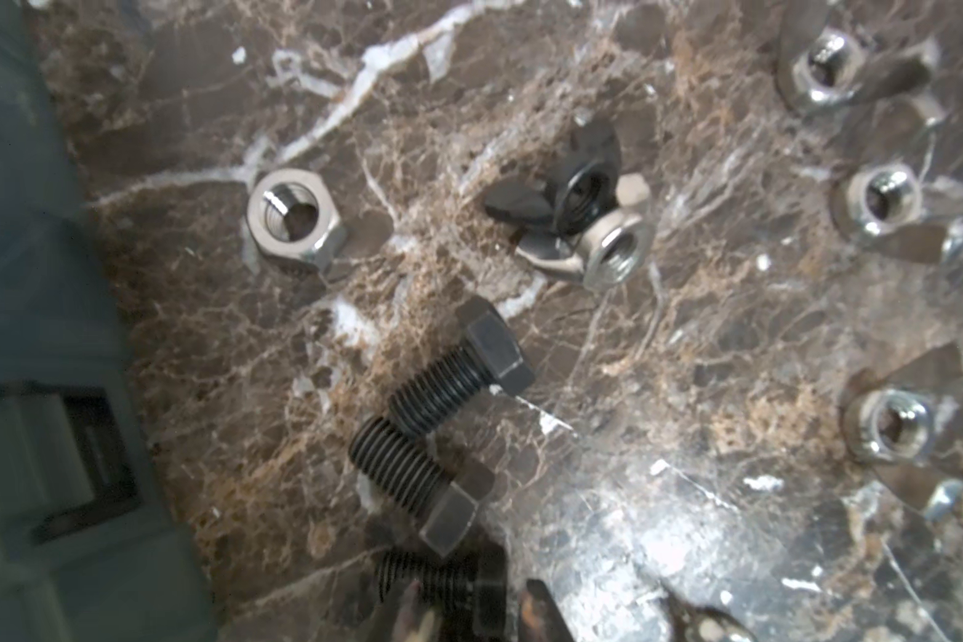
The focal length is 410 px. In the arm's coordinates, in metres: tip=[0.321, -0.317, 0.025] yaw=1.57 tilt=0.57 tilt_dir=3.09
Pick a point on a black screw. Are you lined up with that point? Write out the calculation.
Black screw: at (466, 586)
Where the gripper would land: (468, 599)
Offset right in the image ≈ 0.000 m
Offset up in the image ≈ 0.002 m
Image right, in the arm's axes = (cos(yaw), sin(yaw)) = (cos(1.57), sin(1.57)) = (0.001, 1.000)
Image up, in the arm's axes = (-sin(yaw), cos(yaw)) = (-1.000, 0.001)
Move = offset right * image right + offset up * image up = 0.000 * (0.001, 1.000) + 0.002 * (-1.000, 0.001) = (-0.002, 0.000) m
Target = tip + move = (0.321, -0.317) + (-0.002, 0.000) = (0.319, -0.317) m
Length of the move = sqrt((-0.002)^2 + 0.000^2) = 0.002 m
Lined up (within 0.02 m)? 0.002 < 0.02, so yes
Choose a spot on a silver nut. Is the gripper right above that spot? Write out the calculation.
Silver nut: at (294, 219)
Where the gripper would land: (468, 599)
Offset right in the image ≈ -0.044 m
Offset up in the image ≈ 0.087 m
Image right, in the arm's axes = (cos(yaw), sin(yaw)) = (cos(1.57), sin(1.57)) = (0.001, 1.000)
Image up, in the arm's axes = (-sin(yaw), cos(yaw)) = (-1.000, 0.001)
Move = offset right * image right + offset up * image up = -0.044 * (0.001, 1.000) + 0.087 * (-1.000, 0.001) = (-0.087, -0.044) m
Target = tip + move = (0.321, -0.317) + (-0.087, -0.044) = (0.234, -0.361) m
Length of the move = sqrt((-0.087)^2 + (-0.044)^2) = 0.097 m
Lined up (within 0.02 m)? 0.097 >= 0.02, so no
